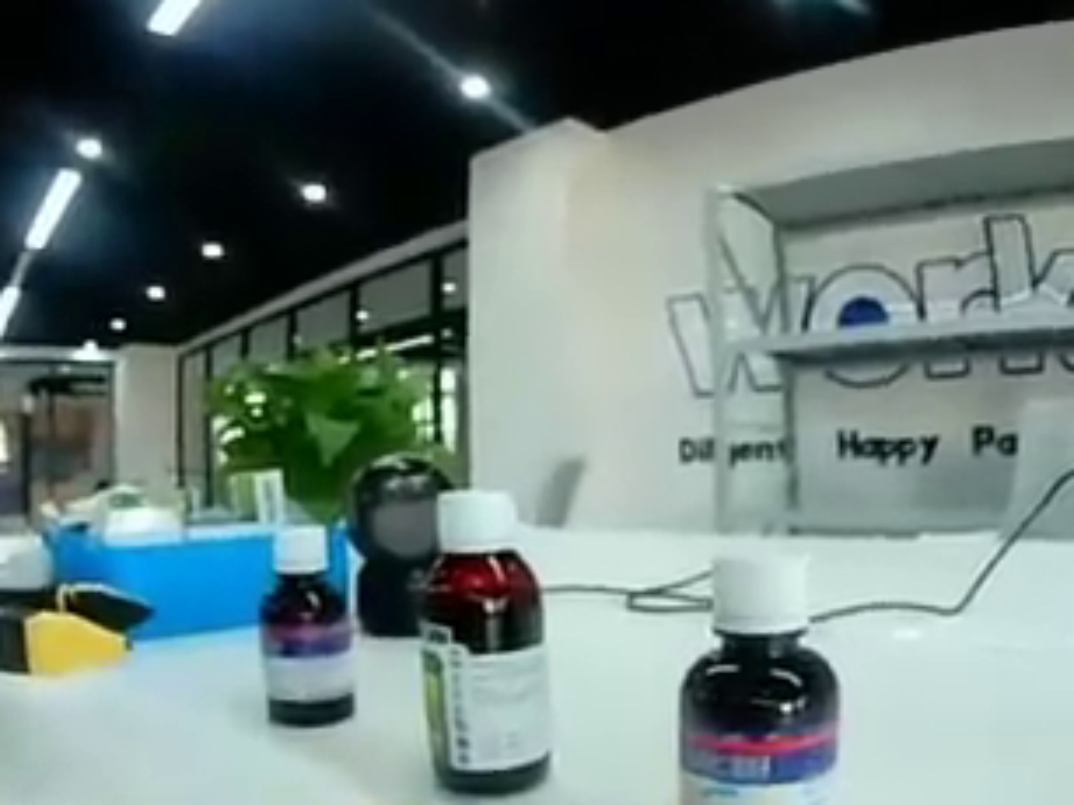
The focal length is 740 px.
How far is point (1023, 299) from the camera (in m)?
2.234
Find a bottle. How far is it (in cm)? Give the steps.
Position in the image: (484, 596)
Endpoints: (424, 646), (539, 637)
Size in pixels = √((539 - 424)² + (646 - 637)²) = 115 px
Actual size ≈ 4.3 cm
Depth = focal length × actual size / size in pixels = 740 × 4.3 / 115 = 27.7 cm
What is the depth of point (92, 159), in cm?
331.7
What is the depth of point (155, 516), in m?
0.570
